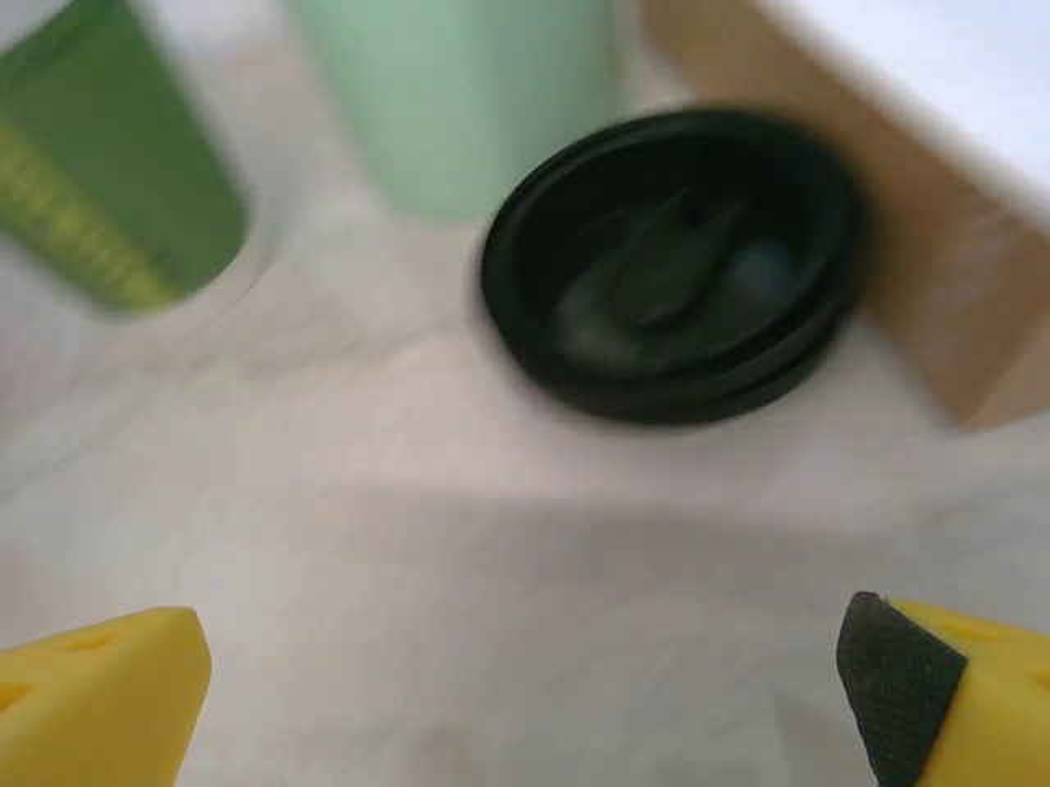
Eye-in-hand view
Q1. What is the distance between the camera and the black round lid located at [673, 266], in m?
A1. 0.164m

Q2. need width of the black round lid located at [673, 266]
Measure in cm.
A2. 8.5cm

